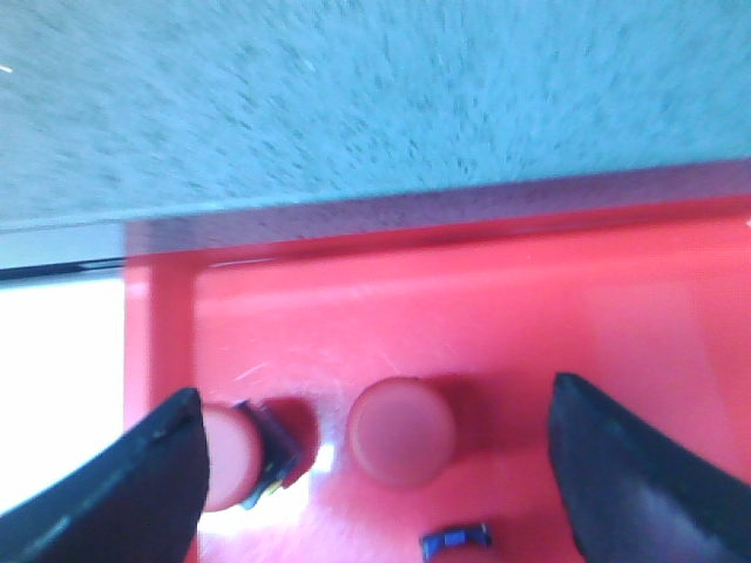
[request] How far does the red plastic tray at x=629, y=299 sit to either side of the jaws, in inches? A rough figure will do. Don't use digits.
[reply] five inches to the right
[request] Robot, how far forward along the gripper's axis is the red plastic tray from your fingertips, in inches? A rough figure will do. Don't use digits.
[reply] six inches
